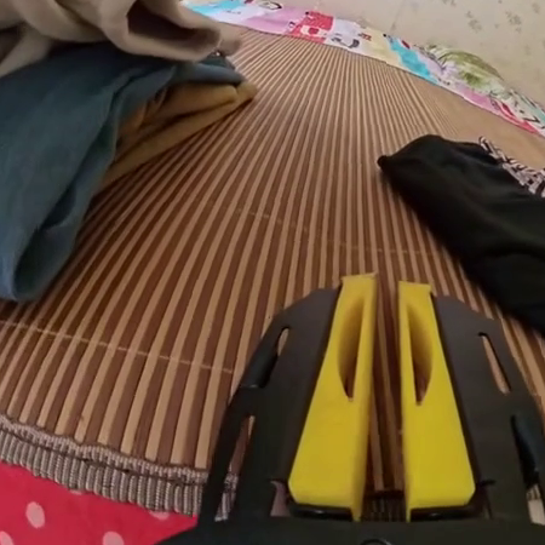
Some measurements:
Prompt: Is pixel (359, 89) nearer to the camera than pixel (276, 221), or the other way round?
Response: pixel (276, 221)

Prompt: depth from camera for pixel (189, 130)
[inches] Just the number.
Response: 12.2

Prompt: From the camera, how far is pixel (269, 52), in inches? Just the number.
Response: 23.6

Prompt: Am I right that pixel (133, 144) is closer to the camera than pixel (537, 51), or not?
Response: yes

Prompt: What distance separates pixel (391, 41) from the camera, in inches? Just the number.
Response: 47.7

